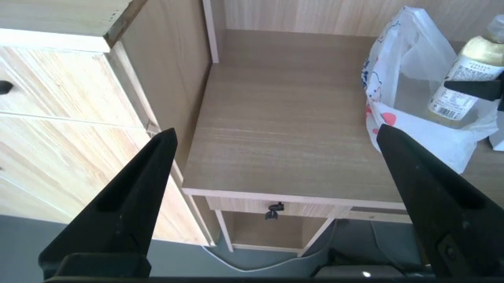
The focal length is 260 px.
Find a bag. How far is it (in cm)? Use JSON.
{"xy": [408, 63], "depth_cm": 57.9}
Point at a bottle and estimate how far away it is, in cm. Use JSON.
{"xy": [478, 65], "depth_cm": 38.7}
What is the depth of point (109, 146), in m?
0.428
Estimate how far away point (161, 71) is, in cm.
37.9
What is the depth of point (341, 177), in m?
0.454
